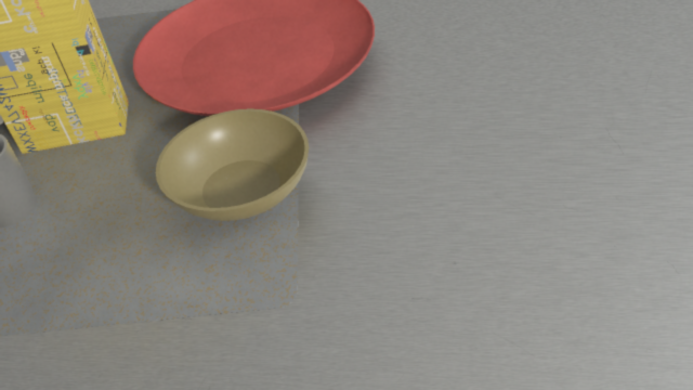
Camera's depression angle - 44 degrees
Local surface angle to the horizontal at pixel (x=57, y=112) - 90 degrees
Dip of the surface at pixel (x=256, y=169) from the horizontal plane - 0 degrees
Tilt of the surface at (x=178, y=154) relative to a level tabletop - 65 degrees
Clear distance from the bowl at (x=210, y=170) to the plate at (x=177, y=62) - 17 mm
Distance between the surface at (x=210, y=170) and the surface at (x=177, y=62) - 179 mm
